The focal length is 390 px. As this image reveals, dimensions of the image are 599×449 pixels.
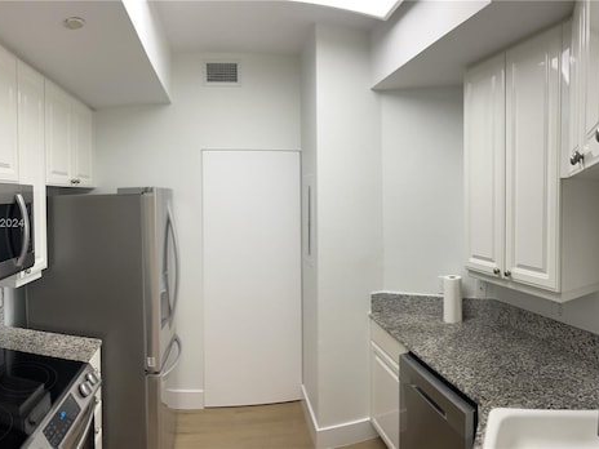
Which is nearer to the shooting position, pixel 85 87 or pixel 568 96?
pixel 568 96

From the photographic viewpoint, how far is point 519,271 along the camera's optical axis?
1.86m

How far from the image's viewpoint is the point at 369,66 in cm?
254

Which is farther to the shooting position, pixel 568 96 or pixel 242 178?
pixel 242 178

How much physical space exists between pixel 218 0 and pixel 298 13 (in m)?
0.47

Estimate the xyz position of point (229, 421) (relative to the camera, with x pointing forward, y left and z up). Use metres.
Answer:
(2.82, 0.51, -1.42)

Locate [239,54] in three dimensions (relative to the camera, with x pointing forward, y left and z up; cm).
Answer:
(291, 45, 127)

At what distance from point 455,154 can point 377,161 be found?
49 cm

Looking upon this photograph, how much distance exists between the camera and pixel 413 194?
262 centimetres

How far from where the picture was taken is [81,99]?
258 centimetres

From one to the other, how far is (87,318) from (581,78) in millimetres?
2410

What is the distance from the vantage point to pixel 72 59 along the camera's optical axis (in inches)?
72.7

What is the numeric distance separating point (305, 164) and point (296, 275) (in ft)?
2.79

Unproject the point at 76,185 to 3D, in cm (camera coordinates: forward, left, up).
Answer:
(242, 143, 25)

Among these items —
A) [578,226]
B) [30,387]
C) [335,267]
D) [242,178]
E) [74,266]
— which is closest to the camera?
[30,387]

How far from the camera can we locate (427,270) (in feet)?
8.68

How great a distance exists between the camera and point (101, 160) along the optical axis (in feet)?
9.38

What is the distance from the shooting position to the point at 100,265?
80.6 inches

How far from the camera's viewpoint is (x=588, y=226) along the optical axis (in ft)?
5.77

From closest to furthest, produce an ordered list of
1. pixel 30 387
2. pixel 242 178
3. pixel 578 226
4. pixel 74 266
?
pixel 30 387 → pixel 578 226 → pixel 74 266 → pixel 242 178

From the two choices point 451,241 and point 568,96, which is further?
point 451,241

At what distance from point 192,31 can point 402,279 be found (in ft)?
6.97

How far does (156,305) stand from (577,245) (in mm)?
1996
